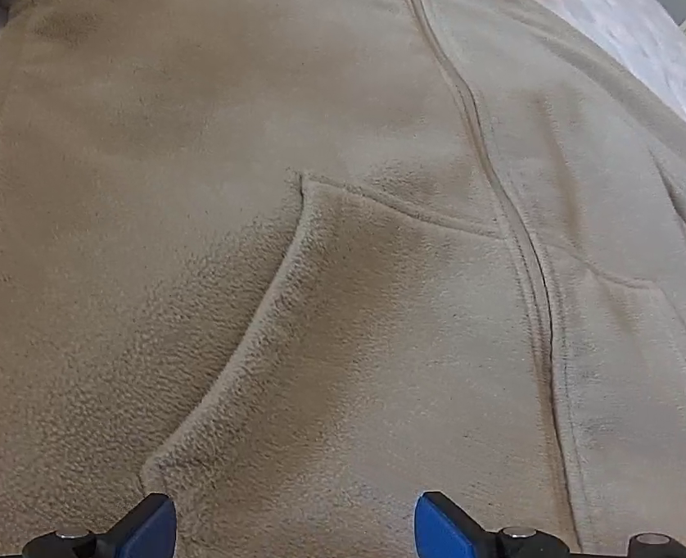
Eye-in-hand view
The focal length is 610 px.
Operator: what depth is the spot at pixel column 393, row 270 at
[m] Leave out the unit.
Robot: 0.258
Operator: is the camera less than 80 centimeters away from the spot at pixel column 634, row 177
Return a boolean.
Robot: true
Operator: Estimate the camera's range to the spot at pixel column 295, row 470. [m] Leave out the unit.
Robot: 0.193
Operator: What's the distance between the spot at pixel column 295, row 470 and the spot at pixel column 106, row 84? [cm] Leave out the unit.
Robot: 18.0
